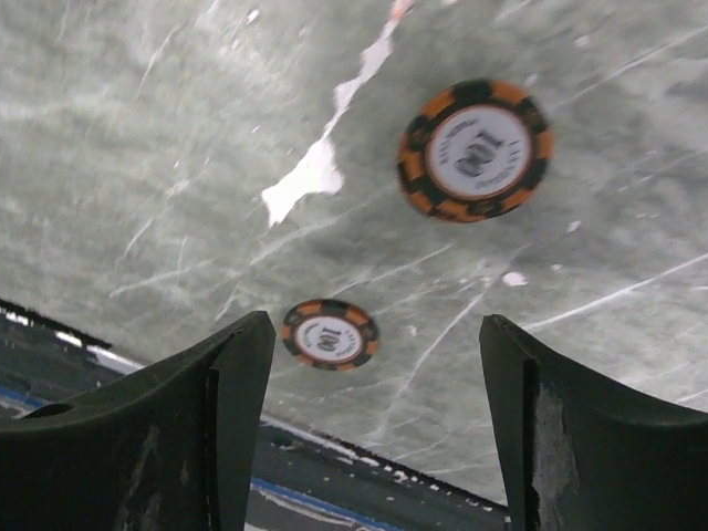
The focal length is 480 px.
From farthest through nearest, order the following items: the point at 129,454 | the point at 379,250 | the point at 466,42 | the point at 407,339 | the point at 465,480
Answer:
the point at 465,480 → the point at 407,339 → the point at 379,250 → the point at 466,42 → the point at 129,454

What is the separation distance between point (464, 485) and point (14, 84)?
0.880 feet

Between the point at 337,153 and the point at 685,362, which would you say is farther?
the point at 685,362

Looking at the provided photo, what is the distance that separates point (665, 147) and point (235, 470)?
0.15 m

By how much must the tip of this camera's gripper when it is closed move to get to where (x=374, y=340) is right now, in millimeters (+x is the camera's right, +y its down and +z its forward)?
(2, 12, 47)

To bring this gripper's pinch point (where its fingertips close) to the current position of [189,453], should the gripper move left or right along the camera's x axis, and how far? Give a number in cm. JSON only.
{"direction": "left", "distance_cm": 3.8}

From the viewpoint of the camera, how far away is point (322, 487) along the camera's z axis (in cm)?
28.5

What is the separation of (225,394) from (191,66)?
91 millimetres

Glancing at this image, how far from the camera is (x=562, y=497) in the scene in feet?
0.24

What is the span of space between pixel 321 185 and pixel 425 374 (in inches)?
3.95

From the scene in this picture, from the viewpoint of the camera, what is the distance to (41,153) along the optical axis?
0.16m

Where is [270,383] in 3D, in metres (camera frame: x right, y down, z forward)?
(-0.038, 0.055, 0.227)

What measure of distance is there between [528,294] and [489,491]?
152mm

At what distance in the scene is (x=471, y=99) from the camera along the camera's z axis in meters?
0.13

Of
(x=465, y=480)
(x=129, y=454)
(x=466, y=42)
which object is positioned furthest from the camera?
(x=465, y=480)

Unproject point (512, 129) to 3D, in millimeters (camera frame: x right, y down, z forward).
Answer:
(46, -39, 134)

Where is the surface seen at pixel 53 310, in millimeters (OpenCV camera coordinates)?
(-127, 19, 214)

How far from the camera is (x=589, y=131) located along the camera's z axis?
133mm

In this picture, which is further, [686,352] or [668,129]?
[686,352]

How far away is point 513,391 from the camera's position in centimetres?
10.3

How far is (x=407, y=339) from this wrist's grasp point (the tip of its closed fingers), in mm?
52

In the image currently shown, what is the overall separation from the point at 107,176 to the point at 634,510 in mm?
171

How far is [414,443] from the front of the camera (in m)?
0.25

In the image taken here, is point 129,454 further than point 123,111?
No

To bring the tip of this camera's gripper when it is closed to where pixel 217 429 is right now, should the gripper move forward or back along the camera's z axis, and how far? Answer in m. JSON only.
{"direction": "back", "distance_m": 0.045}

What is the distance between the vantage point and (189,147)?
155 mm

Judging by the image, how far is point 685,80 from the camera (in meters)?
0.12
